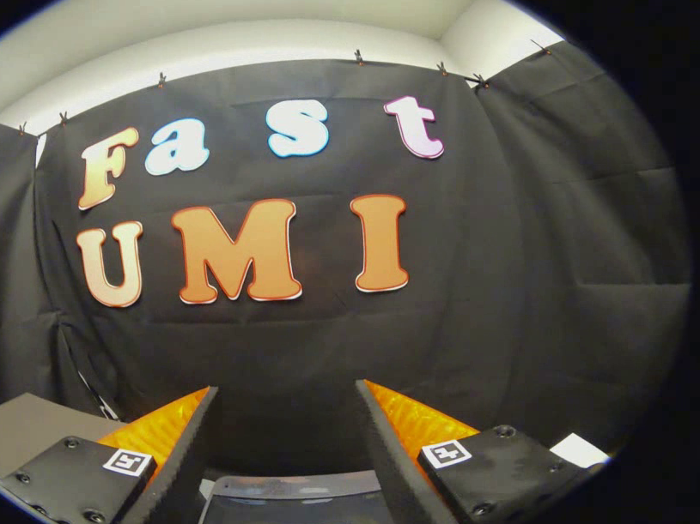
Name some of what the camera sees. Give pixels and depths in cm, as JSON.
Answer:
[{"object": "black cloth wall", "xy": [501, 301], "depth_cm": 92.3}]

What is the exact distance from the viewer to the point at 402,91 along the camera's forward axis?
0.982 metres

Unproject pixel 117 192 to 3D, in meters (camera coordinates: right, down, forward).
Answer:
(-0.835, -0.324, 0.753)

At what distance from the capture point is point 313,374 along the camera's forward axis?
82.3 cm

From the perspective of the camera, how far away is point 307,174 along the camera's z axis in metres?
0.852

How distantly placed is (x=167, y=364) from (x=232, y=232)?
0.586 metres

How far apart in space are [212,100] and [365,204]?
2.561 ft

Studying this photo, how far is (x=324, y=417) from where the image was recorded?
2.749 ft

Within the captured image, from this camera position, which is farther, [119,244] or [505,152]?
[505,152]

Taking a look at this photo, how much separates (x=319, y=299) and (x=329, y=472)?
0.877 metres

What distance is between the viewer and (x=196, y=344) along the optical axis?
0.775 metres

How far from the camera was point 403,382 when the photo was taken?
0.881m

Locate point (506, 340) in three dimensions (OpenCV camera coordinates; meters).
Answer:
(0.617, 0.320, 0.919)

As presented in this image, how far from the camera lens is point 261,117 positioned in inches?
34.20

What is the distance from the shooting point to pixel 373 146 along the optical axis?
0.908m

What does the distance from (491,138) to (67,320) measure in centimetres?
200.8
